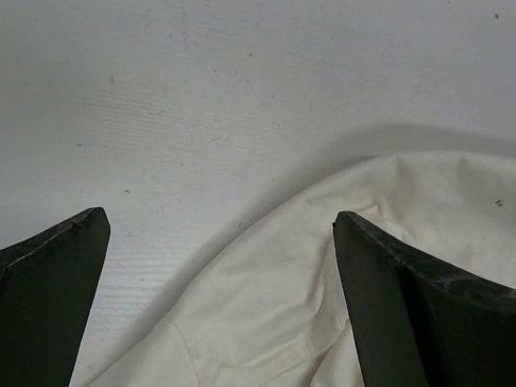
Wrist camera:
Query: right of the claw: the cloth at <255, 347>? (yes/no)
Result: Yes.
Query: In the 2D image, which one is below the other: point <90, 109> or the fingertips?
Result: The fingertips.
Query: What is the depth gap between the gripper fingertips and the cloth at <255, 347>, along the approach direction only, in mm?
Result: Approx. 22 millimetres.
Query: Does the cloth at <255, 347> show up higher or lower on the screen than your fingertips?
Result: Lower.
